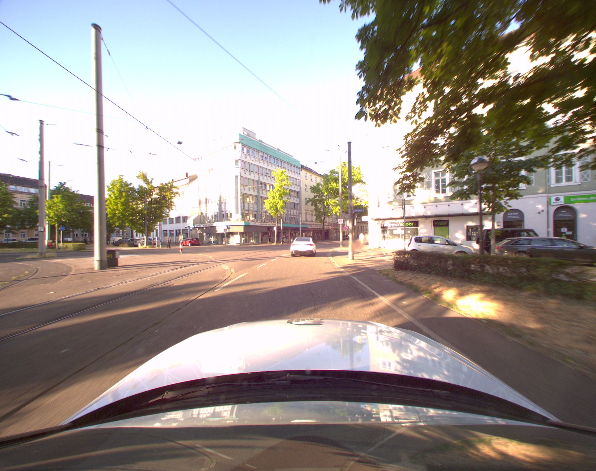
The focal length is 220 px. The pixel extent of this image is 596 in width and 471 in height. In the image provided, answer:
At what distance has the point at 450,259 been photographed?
24.4ft

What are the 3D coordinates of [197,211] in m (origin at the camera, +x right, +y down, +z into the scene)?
(-23.14, -4.96, 49.23)

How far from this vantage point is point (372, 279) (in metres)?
7.52

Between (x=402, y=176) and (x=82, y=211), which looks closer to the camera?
(x=402, y=176)

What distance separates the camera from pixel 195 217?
143ft

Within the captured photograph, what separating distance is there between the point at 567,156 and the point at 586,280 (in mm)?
3052

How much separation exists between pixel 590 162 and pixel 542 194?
1807 cm

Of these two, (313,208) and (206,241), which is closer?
(206,241)

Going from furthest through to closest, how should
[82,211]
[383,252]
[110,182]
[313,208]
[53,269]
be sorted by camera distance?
[313,208], [82,211], [110,182], [383,252], [53,269]

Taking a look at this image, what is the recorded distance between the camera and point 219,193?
42130 mm

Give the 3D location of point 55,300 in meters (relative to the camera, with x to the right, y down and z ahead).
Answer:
(-6.10, 1.63, 5.52)

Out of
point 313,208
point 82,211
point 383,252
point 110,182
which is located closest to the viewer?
point 383,252

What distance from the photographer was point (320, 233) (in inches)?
2510

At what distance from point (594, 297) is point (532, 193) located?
19868 millimetres

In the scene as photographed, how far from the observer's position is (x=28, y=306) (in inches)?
198

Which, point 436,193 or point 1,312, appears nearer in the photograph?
point 1,312

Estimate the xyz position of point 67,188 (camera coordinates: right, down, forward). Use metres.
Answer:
(-40.97, -7.91, 38.86)

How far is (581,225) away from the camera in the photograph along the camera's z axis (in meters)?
17.0

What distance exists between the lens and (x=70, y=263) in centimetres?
1408

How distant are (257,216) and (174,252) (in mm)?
21969

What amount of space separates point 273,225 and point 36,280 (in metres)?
35.3

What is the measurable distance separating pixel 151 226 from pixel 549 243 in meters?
42.3

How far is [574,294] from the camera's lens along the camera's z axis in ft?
15.2
